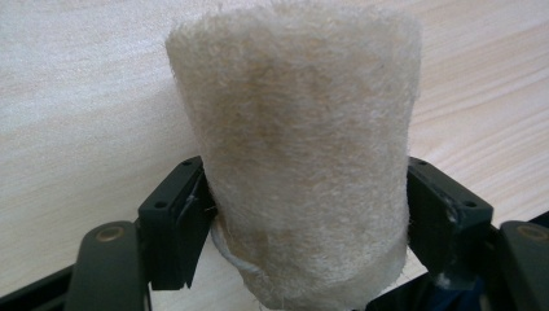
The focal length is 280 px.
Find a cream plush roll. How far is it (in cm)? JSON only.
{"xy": [295, 71], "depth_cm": 5.1}
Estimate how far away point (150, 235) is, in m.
0.07
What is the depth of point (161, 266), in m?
0.07
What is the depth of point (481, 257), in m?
0.07
